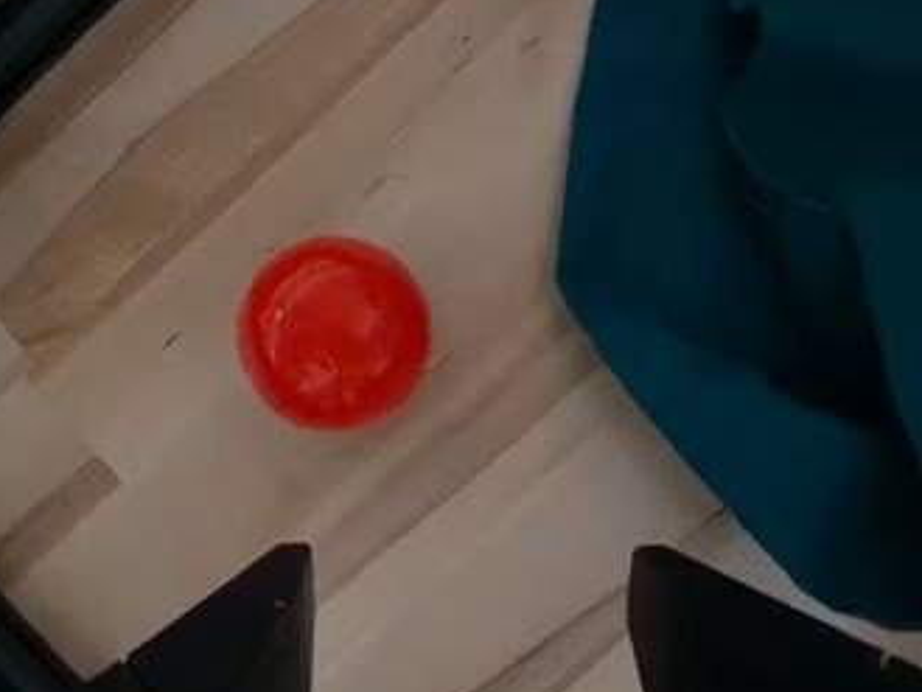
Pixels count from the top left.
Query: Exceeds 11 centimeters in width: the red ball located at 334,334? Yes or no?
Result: no
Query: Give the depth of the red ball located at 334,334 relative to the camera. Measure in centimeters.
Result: 24.5 centimeters
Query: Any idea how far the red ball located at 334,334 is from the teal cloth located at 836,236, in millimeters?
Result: 142 millimeters
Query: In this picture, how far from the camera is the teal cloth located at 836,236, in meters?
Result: 0.251 meters
